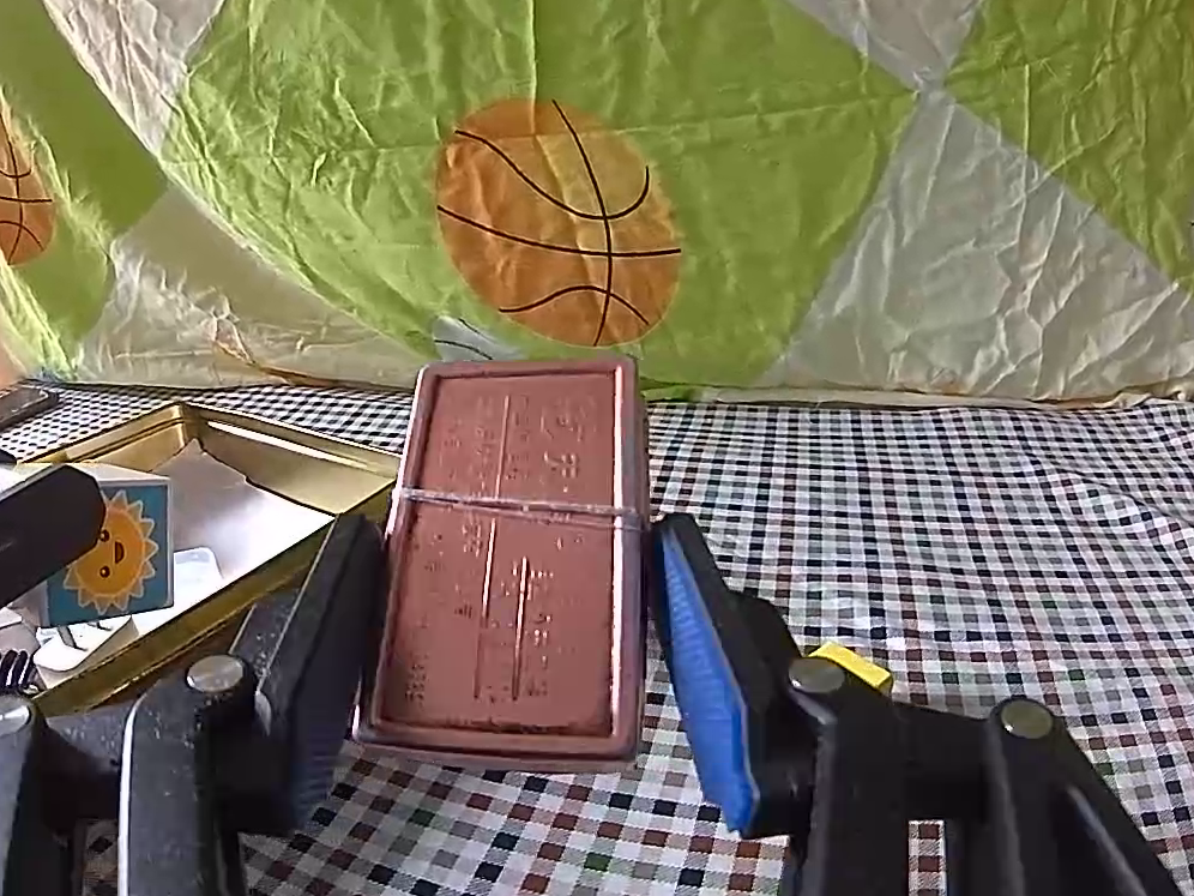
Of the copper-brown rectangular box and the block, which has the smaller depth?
The copper-brown rectangular box, by the look of it.
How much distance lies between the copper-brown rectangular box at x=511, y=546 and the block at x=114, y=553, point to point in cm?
Best guess: 8.8 centimetres.
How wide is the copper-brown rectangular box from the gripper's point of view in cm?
The copper-brown rectangular box: about 4.0 centimetres.
